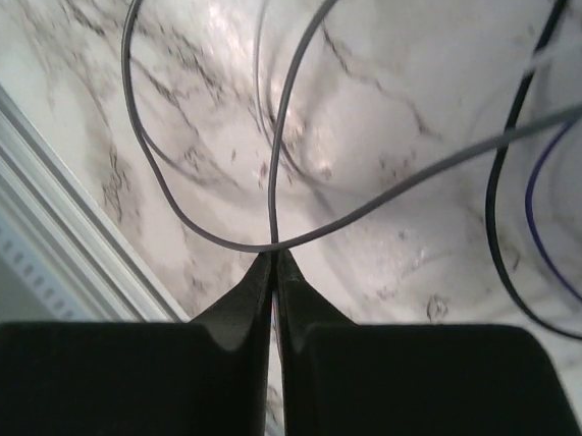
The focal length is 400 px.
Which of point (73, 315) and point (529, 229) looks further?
point (73, 315)

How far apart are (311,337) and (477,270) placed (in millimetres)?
135

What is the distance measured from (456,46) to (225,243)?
125 millimetres

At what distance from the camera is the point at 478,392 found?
0.030 m

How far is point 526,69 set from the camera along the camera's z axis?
0.381 ft

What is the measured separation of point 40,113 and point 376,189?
0.173m

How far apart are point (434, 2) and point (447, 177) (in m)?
0.055

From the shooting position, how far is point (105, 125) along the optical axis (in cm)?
18.6

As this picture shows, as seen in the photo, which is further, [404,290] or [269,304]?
[404,290]

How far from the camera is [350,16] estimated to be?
0.127m

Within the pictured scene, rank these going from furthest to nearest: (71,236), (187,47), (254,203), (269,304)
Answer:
(71,236) → (254,203) → (187,47) → (269,304)

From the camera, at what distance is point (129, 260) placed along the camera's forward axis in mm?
227

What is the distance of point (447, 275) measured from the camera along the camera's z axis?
0.155 m

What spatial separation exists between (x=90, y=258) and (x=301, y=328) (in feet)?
0.680

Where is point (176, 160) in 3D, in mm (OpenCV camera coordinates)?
(-52, -26, 179)

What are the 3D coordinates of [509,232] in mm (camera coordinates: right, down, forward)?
(75, 5, 139)

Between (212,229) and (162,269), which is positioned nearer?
(212,229)

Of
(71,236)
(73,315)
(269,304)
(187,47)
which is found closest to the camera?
(269,304)

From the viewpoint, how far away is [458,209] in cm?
14.2

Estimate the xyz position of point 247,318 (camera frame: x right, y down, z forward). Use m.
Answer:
(-0.009, 0.021, 0.084)

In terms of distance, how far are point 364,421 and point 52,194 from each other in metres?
0.246

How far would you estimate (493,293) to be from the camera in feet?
0.497

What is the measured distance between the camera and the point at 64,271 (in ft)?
0.847
